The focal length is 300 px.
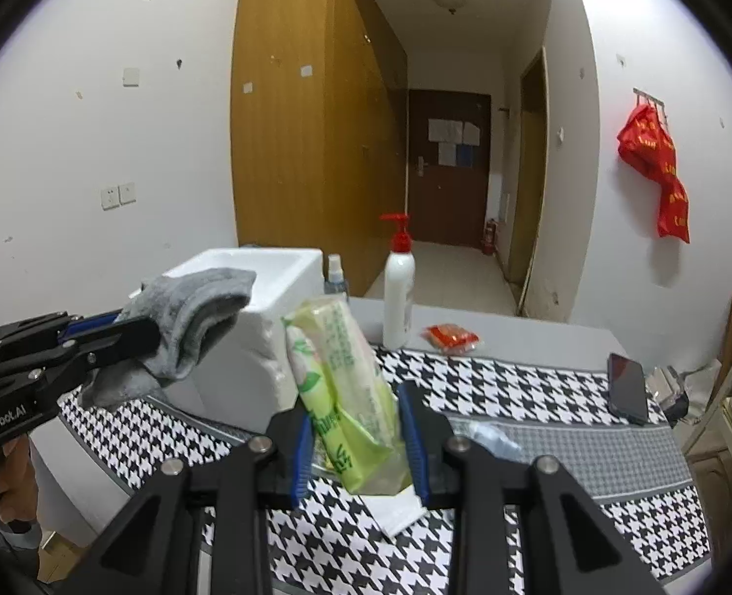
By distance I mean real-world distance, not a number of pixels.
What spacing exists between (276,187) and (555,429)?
62.01 inches

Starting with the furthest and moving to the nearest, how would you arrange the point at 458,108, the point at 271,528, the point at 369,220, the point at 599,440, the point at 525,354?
the point at 458,108 → the point at 369,220 → the point at 525,354 → the point at 599,440 → the point at 271,528

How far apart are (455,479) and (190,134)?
5.309 feet

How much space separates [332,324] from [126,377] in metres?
0.110

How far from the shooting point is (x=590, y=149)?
0.955 m

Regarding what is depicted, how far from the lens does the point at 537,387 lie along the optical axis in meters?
0.362

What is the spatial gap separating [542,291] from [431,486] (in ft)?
6.366

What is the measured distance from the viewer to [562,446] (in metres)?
0.265

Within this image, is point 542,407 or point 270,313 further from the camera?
point 542,407

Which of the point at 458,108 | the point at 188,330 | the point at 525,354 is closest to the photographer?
the point at 188,330

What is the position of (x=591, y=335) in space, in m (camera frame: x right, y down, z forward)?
(0.452, 0.071, 0.475)

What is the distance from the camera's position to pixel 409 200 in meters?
3.762

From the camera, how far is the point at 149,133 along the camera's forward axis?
900 millimetres

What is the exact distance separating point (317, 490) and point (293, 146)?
1503 millimetres

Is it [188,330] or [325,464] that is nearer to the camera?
[188,330]

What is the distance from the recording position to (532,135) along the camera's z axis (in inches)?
81.71

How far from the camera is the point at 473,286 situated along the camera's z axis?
8.546 feet

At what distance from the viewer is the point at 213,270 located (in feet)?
0.409

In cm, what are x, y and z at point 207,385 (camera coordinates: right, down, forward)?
(-16.8, 9.3, 27.9)

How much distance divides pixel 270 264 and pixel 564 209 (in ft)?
5.257

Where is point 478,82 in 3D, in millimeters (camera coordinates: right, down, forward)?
(1404, -2680, 2838)

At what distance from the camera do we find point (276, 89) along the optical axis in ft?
4.070
